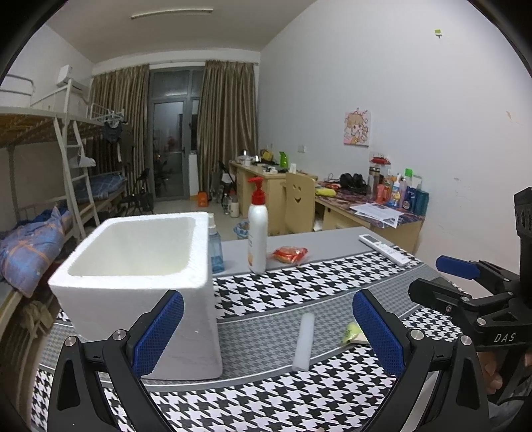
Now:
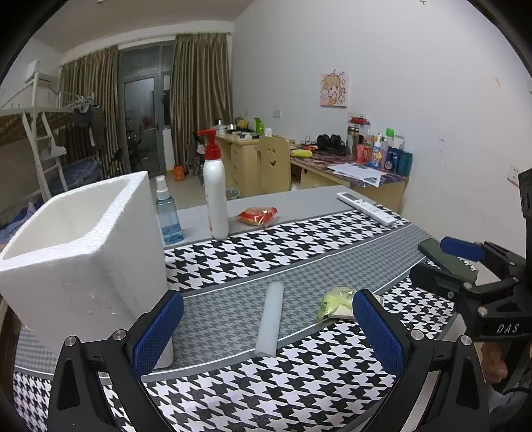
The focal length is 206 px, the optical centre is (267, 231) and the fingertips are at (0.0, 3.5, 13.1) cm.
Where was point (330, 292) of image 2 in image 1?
[352, 323]
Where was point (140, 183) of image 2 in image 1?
[206, 225]
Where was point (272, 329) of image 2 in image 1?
[306, 349]
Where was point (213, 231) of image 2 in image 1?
[252, 266]
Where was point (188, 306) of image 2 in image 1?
[233, 329]
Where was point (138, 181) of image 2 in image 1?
[204, 222]
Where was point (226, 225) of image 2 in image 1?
[264, 262]
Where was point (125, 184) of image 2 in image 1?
[193, 224]
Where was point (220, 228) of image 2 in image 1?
[259, 264]
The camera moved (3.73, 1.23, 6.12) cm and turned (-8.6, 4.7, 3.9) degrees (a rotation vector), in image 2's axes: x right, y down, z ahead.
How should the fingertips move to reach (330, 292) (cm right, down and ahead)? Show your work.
Same point in image 1: (352, 323)
Lens distortion: too large to triangulate
Estimated depth ≈ 23.9 cm
Right of the camera ≈ 7.8 cm
Down from the camera ≈ 7.6 cm
Offset = (right, down, depth) - fingertips = (7.8, 7.6, 23.9) - (0.0, 3.5, 13.1) = (7.8, 4.1, 10.8) cm
If I closed now, would that point be between the fingertips? no
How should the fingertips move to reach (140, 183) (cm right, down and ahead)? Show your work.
Same point in image 1: (206, 225)
Lens distortion: too large to triangulate
Estimated depth ≈ 18.3 cm
Right of the camera ≈ -13.6 cm
Down from the camera ≈ -5.1 cm
Offset = (right, down, depth) - fingertips = (-13.6, -5.1, 18.3) - (0.0, 3.5, 13.1) = (-13.6, -8.6, 5.2) cm
If I closed now, would that point be between the fingertips? no
